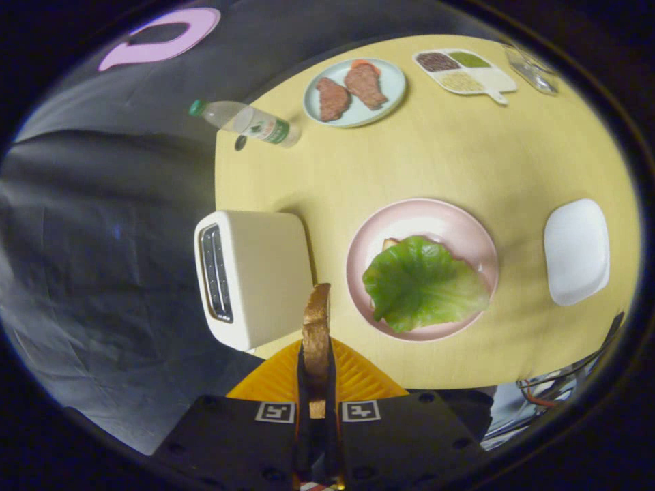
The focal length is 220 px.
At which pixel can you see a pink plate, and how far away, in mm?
(423,218), 286 mm

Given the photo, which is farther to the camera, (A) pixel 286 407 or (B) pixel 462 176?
(B) pixel 462 176

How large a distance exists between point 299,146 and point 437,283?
1.259 feet

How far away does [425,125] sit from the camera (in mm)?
280

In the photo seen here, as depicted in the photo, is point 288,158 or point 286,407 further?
point 288,158

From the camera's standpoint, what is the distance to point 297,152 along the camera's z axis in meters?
0.418

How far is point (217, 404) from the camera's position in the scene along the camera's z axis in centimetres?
5.6

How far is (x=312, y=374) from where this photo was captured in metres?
0.102

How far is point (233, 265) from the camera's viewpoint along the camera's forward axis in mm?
261

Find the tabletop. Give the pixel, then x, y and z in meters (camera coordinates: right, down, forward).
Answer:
[457, 157], at (0.189, -0.149, 0.261)

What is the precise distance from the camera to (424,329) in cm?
28.4

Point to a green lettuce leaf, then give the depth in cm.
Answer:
(423,283), 27.4 cm

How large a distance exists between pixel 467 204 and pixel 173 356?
3.237 ft

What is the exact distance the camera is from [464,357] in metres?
0.256

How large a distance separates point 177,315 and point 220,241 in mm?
601

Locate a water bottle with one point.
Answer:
[245,123]

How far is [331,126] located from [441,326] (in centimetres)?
41.4

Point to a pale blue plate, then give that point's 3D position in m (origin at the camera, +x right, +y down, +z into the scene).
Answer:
(355, 116), at (0.051, -0.264, 0.333)

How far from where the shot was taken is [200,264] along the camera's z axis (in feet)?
1.050

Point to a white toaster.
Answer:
[252, 276]

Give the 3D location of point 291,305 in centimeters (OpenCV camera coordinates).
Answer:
(-5.5, 10.5, 32.9)

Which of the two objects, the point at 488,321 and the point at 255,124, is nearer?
the point at 488,321

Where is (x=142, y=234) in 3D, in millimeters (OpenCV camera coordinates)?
(-604, -48, 547)
